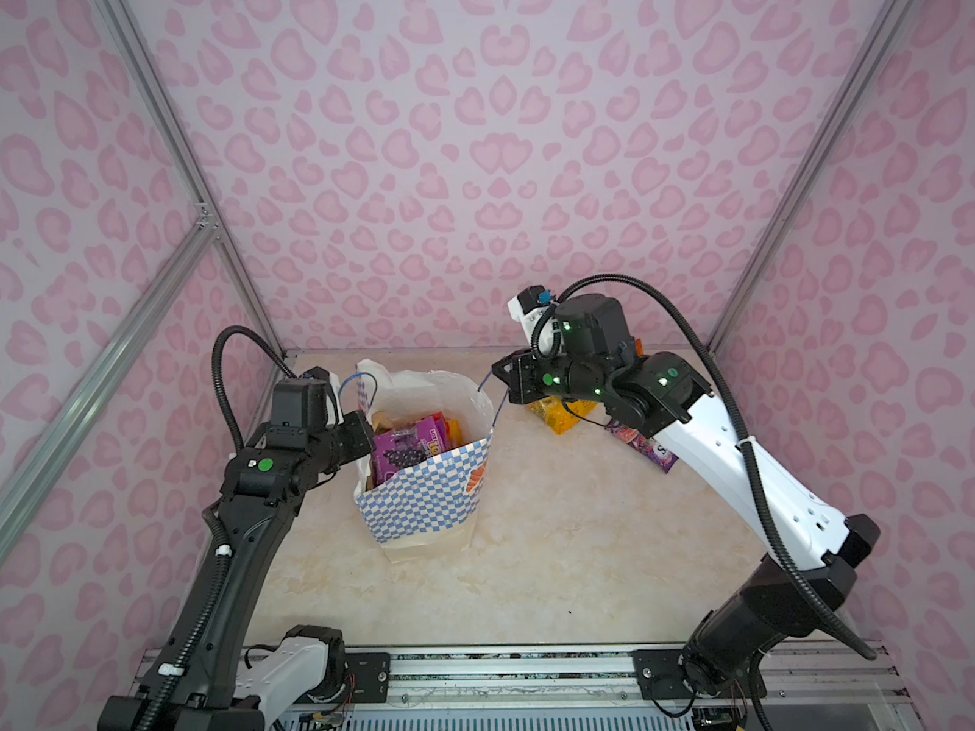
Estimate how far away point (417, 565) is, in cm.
86.9
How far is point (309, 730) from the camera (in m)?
0.730
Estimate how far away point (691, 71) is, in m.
0.788
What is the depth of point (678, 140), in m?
0.873
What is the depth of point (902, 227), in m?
0.736
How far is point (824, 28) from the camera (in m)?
0.739
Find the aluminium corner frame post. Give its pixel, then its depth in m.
(156, 89), 0.757 m
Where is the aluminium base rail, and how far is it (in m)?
(429, 680), 0.761 m
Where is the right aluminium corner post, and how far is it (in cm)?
(894, 13), 70.0 cm
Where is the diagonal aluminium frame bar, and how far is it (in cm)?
(14, 491), 53.5 cm
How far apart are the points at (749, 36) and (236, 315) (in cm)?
114.0
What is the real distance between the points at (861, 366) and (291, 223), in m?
1.145
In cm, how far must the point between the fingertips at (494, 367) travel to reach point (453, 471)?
17.6
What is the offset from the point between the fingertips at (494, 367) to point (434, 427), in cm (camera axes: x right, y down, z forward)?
-9.9, 10.0, 11.5
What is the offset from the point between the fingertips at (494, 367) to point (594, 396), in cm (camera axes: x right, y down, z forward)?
10.8, 4.1, -15.3
